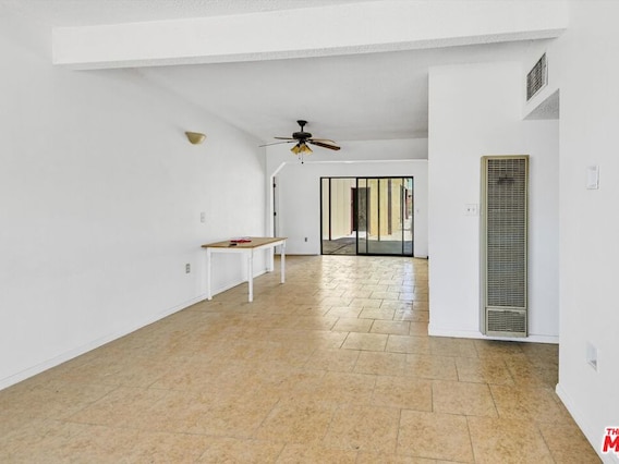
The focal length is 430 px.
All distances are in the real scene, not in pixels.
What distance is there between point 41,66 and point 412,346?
11.4 feet

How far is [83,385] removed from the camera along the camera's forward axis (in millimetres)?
2829

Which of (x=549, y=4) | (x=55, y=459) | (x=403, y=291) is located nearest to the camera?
(x=55, y=459)

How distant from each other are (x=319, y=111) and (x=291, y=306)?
2474mm

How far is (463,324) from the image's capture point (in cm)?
381

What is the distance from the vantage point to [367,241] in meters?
10.6

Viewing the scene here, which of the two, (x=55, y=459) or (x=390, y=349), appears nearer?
(x=55, y=459)

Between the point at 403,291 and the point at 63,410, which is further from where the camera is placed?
the point at 403,291

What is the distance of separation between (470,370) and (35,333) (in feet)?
9.96

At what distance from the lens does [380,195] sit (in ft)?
34.3

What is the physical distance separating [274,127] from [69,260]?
3942mm

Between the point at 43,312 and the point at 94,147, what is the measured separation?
1361mm

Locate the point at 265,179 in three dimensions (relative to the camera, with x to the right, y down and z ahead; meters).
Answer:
(-0.80, -0.96, 7.86)

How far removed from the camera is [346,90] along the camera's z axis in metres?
4.61

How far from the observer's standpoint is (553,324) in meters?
3.60

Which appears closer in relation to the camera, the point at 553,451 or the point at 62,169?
the point at 553,451

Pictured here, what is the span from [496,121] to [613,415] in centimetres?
245

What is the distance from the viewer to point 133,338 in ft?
12.6

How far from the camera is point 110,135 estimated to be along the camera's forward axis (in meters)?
3.75

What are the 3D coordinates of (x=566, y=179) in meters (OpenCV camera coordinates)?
(1.44, -0.30, 2.45)

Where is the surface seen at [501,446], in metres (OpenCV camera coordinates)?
(0.92, 1.03, 2.09)

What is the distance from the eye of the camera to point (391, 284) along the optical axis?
6.46 meters

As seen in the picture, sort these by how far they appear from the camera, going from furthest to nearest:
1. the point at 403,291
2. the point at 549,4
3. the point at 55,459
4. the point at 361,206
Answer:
the point at 361,206 > the point at 403,291 > the point at 549,4 > the point at 55,459
